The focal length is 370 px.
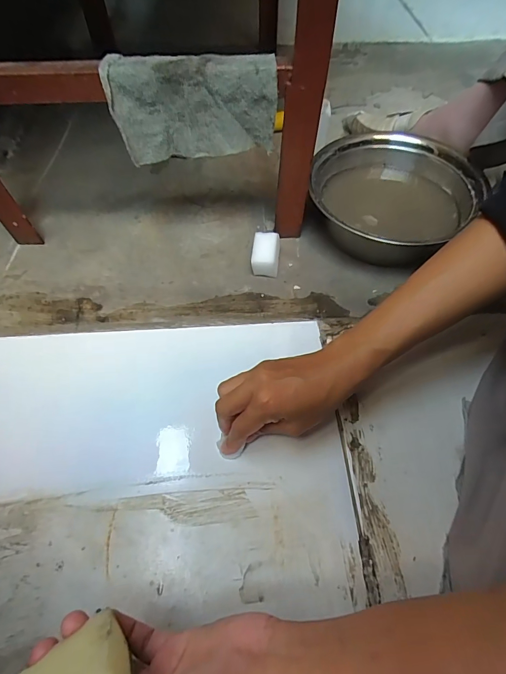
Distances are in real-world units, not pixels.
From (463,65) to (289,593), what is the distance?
3.424 ft

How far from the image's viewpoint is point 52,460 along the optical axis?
1.212 feet

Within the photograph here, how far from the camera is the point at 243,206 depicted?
577 mm

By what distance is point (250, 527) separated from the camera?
33.1cm

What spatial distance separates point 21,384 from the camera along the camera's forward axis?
41.4 centimetres

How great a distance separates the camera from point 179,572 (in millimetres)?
314

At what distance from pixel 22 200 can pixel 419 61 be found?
891 millimetres

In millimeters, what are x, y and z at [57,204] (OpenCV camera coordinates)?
(-300, -204, 575)

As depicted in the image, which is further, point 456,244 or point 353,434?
point 353,434

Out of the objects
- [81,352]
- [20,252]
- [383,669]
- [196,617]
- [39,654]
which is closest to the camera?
[383,669]

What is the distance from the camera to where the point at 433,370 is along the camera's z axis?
0.41 meters

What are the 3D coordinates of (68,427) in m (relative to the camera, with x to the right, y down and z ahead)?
(-0.193, 0.094, 0.391)

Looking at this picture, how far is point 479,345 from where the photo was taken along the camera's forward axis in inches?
16.84

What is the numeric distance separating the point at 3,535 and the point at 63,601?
81 mm

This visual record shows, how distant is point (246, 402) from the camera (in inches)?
12.84

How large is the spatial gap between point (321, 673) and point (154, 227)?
52.1 cm

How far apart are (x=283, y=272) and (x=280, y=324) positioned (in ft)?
0.28

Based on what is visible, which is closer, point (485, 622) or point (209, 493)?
point (485, 622)

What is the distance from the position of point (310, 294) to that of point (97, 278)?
28.3 centimetres

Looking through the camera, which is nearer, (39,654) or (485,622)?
(485,622)

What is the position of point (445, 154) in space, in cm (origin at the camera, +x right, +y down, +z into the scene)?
(27.1, -25.7, 51.4)

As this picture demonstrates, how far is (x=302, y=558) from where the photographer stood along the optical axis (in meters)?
0.32

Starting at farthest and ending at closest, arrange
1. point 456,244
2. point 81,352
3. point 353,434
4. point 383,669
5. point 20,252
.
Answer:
point 20,252
point 81,352
point 353,434
point 456,244
point 383,669
